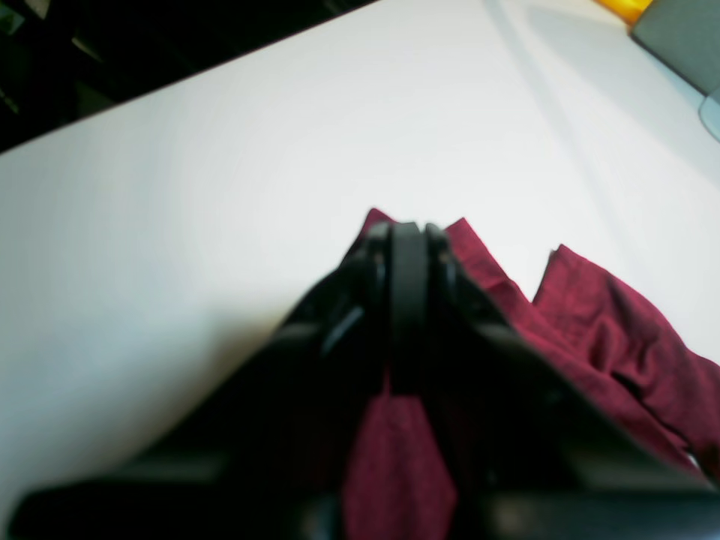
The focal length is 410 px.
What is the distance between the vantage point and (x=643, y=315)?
218 millimetres

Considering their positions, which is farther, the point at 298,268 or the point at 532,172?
the point at 532,172

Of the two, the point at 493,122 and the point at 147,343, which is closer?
the point at 147,343

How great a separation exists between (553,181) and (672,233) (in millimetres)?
102

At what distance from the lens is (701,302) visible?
25.1 cm

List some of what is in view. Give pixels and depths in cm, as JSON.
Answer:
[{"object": "t-shirt", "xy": [630, 352], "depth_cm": 21.1}]

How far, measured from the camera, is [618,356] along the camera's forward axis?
21.0 centimetres

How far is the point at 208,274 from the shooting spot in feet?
0.611

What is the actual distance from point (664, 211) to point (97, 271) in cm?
36.1

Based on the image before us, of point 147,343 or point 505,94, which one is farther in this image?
point 505,94

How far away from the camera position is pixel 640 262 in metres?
0.256

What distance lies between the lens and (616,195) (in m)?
0.286

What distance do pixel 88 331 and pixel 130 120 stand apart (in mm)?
111

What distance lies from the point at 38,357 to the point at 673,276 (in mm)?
344

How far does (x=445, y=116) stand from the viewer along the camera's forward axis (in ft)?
0.916

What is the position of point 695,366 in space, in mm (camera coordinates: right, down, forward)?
(192, 55, 214)

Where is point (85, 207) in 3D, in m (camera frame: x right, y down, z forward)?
(-0.118, -0.027, 0.188)

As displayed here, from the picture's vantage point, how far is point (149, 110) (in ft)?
0.724
